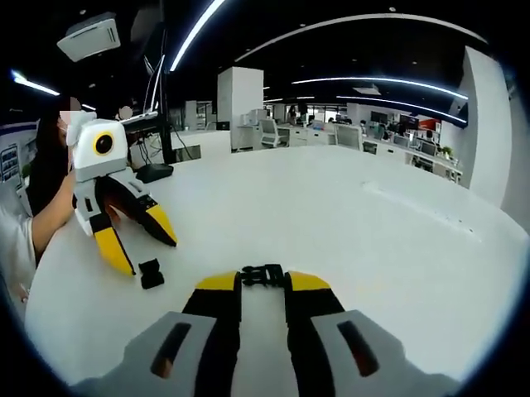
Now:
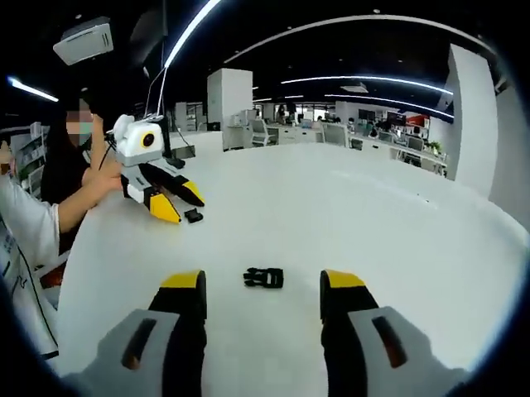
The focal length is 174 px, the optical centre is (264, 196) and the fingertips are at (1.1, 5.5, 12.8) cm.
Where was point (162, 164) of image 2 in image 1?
[126, 177]
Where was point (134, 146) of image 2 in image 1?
[85, 154]
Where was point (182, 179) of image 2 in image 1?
[149, 199]
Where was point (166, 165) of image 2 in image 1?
[131, 178]
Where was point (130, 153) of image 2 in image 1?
[80, 163]
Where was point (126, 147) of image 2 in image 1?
[75, 155]
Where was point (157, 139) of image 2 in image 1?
[118, 143]
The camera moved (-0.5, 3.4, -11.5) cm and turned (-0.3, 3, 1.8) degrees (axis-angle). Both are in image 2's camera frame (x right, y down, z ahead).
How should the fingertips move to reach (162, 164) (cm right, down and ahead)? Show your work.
Match in image 1: (126, 177)
Lens distortion: too large to triangulate
Estimated depth ≈ 26.6 cm
Right of the camera ≈ -18.1 cm
Down from the camera ≈ -5.7 cm
From the fingertips = (right, down, depth) − fingertips = (-18.1, -5.7, 26.6) − (1.1, 5.5, 12.8) = (-19.2, -11.2, 13.8) cm
Would the fingertips close on that exact spot? no
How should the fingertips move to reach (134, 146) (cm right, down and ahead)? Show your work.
Match in image 1: (85, 154)
Lens distortion: too large to triangulate
Estimated depth ≈ 20.2 cm
Right of the camera ≈ -19.9 cm
Down from the camera ≈ -7.5 cm
From the fingertips = (right, down, depth) − fingertips = (-19.9, -7.5, 20.2) − (1.1, 5.5, 12.8) = (-21.0, -13.0, 7.4) cm
Would the fingertips close on that exact spot? no
